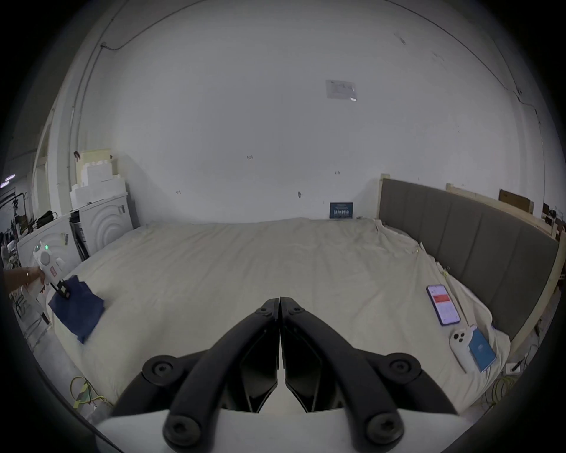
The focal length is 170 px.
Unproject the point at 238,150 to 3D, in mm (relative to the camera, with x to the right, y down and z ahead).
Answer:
(-312, -536, 1078)

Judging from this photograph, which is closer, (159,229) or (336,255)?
(336,255)

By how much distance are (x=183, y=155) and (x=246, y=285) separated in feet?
3.821

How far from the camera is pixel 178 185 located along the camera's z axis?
46.38 inches

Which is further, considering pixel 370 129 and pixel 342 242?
pixel 370 129

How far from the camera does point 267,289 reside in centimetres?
50.0

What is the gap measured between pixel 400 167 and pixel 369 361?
1.404 meters

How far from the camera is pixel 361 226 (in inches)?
37.51

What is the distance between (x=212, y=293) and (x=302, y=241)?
1.557ft

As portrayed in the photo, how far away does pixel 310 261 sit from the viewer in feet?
2.102

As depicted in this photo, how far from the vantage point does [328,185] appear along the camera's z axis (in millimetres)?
1126

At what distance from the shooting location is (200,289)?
0.488m

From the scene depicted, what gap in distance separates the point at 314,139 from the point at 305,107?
0.815 feet

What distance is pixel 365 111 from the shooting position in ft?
3.027

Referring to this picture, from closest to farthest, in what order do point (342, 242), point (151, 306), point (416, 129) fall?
point (151, 306)
point (342, 242)
point (416, 129)

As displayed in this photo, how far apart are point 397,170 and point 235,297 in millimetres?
1336

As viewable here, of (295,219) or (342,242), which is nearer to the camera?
(342,242)

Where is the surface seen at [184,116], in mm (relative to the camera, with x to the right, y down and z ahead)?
(-785, -878, 984)

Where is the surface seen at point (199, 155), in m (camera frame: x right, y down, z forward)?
(-0.634, -0.543, 1.094)

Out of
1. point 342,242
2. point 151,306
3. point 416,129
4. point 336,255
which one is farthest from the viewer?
point 416,129

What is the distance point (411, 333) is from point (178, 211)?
1603 millimetres

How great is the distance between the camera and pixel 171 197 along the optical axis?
3.983 feet

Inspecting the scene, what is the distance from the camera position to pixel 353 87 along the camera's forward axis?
0.861 meters
